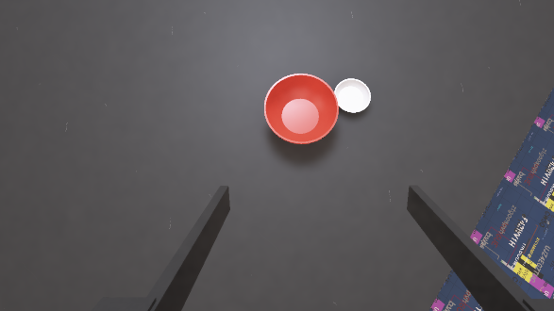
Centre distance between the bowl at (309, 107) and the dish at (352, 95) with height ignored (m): 0.104
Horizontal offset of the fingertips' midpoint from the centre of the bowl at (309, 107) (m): 0.159
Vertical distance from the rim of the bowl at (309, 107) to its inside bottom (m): 0.045
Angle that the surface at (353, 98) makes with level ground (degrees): 0
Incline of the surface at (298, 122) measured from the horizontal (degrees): 0
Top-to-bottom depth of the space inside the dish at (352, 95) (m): 0.012
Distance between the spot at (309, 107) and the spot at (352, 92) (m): 0.090
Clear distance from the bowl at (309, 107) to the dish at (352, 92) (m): 0.016
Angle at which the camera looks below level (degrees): 79
